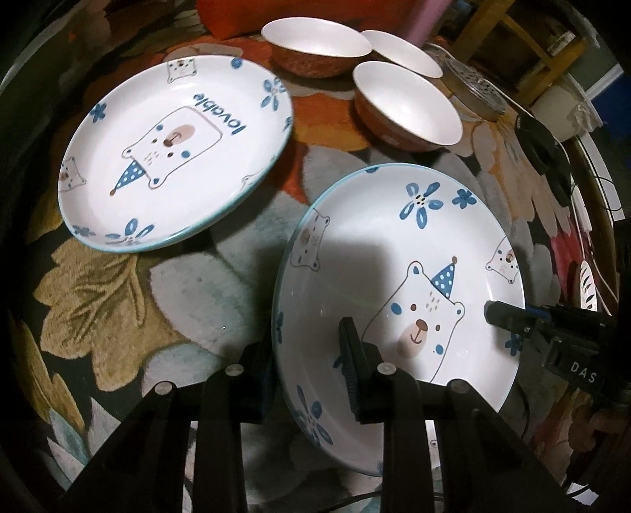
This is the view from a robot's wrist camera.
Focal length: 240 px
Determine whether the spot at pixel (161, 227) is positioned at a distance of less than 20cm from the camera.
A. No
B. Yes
B
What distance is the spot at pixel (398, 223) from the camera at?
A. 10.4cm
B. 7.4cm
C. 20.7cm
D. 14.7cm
D
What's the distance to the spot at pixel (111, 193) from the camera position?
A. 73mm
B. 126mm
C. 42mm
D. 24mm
B
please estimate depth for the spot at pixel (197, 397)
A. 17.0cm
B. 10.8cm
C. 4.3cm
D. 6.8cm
D
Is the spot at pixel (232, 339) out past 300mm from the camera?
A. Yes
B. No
B
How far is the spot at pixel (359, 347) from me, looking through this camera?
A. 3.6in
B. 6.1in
A
